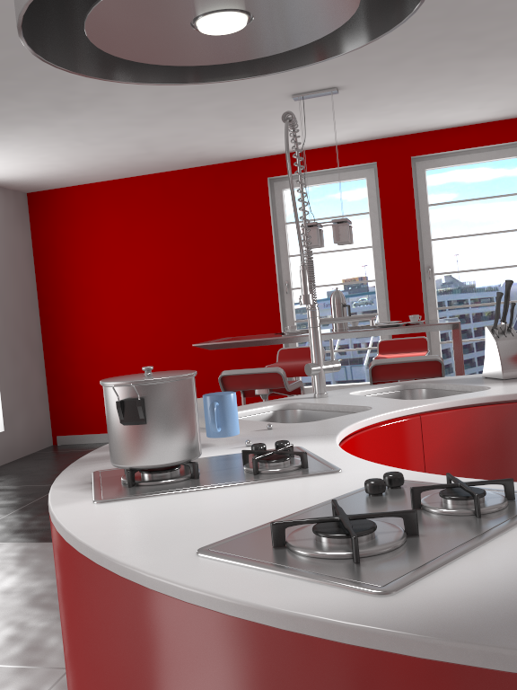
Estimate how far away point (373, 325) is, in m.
5.298
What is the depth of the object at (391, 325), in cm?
505.0
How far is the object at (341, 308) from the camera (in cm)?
537.0
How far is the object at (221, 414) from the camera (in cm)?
188.9
